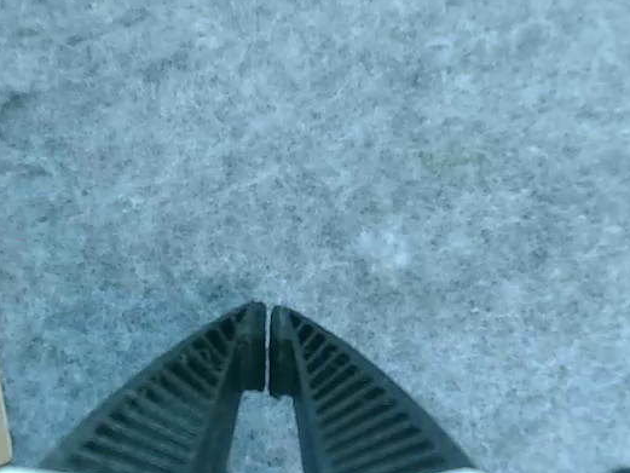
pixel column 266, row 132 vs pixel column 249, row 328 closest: pixel column 249, row 328
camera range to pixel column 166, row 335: 14cm
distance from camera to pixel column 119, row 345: 14cm
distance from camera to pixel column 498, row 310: 14cm
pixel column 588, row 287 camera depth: 13cm
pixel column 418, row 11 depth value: 15cm
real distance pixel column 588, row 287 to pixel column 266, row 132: 9cm
